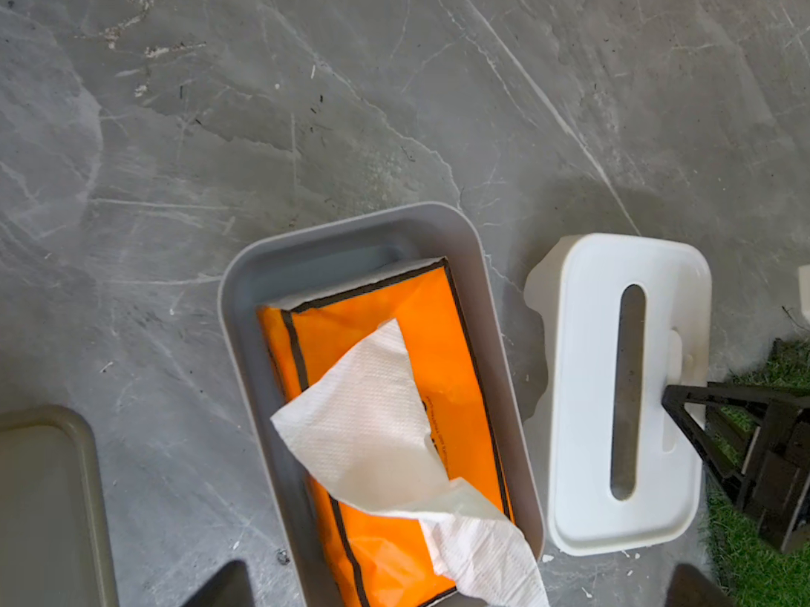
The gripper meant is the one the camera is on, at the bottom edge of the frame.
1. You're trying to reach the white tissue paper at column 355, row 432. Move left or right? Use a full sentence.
In this image, the white tissue paper at column 355, row 432 sits on the gripper's left.
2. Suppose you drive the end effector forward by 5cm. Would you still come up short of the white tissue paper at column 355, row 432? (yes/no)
Yes
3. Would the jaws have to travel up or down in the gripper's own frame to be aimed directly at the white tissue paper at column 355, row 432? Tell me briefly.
Shift down.
